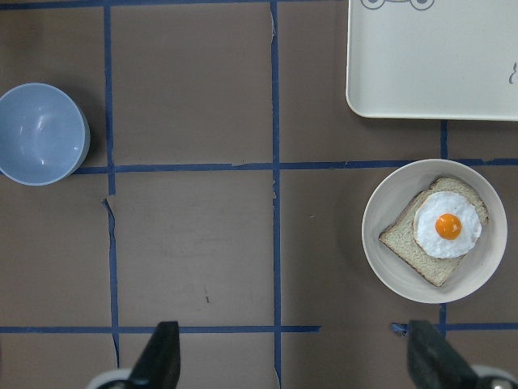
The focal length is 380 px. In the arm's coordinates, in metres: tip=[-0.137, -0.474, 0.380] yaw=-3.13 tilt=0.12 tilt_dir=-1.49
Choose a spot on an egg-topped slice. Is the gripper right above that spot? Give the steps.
Egg-topped slice: at (440, 232)
Spot straight below the gripper: (274, 238)
Offset right in the image ≈ 0.224 m
Offset up in the image ≈ 0.007 m
Image right, in the arm's axes = (cos(yaw), sin(yaw)) = (cos(-3.13), sin(-3.13)) = (-1.000, -0.012)
Image up, in the arm's axes = (-sin(yaw), cos(yaw)) = (0.012, -1.000)
Move = offset right × image right + offset up × image up = 0.224 × (-1.000, -0.012) + 0.007 × (0.012, -1.000) = (-0.224, -0.010) m
Target = tip + move = (-0.137, -0.474) + (-0.224, -0.010) = (-0.361, -0.484) m
Length of the move = √((-0.224)² + (-0.010)²) = 0.224 m
Lined up (within 0.02 m)? 0.224 ≥ 0.02, so no
